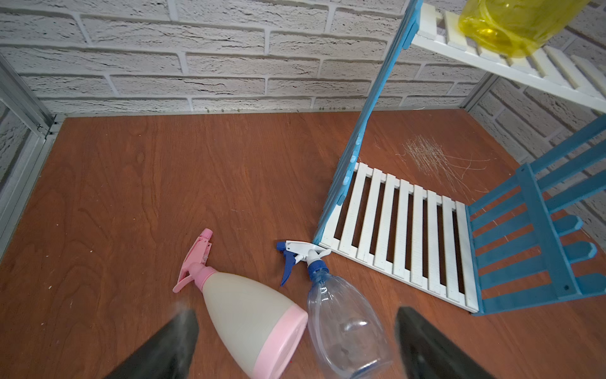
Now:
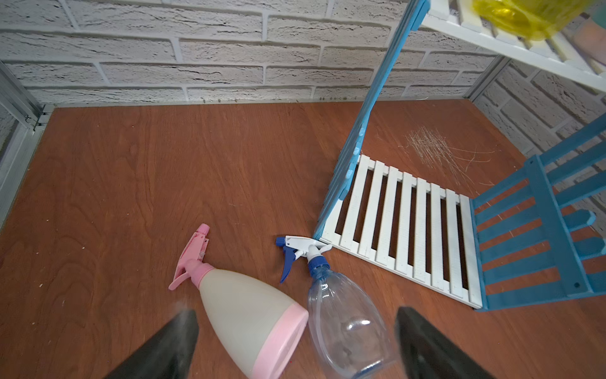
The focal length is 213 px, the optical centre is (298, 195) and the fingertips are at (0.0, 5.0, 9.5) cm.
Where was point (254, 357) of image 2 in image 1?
[254, 358]
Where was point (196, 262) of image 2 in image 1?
[199, 266]
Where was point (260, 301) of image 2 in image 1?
[261, 303]
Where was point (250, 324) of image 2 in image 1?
[251, 324]
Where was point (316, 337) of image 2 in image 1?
[315, 338]
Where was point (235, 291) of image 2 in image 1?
[237, 294]
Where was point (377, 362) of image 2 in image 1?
[374, 361]
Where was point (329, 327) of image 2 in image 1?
[327, 329]
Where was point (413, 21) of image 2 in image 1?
[404, 39]
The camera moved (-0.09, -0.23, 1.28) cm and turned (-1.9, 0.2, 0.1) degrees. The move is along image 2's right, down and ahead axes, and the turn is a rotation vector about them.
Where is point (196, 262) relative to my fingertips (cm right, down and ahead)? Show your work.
Same point in image 1: (199, 266)
Lens distortion: small
Without the rotation = (199, 266) rotated by (1.9, -0.2, -0.1) degrees = (199, 259)
Disparity in x = 199 − 196 = 3 px, too small to triangulate
Estimated depth ≈ 29.4 cm
Right of the camera ≈ -14.1 cm
Down from the camera ≈ 8.7 cm
From the fingertips = (right, down, depth) − fingertips = (-14.1, 8.7, 29.4) − (0.0, 5.0, 9.5) = (-14.1, 3.7, 19.9) cm
Between the fingers? no
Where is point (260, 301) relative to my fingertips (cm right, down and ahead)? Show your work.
Same point in image 1: (261, 303)
Lens distortion: small
Without the rotation = (261, 303) rotated by (1.9, -0.2, -0.1) degrees = (261, 294)
Disparity in y = 294 − 301 = -7 px, too small to triangulate
Estimated depth ≈ 23.6 cm
Right of the camera ≈ -4.2 cm
Down from the camera ≈ 11.0 cm
From the fingertips = (right, down, depth) − fingertips = (-4.2, 11.0, 23.6) − (0.0, 5.0, 9.5) = (-4.2, 6.0, 14.1) cm
Between the fingers? no
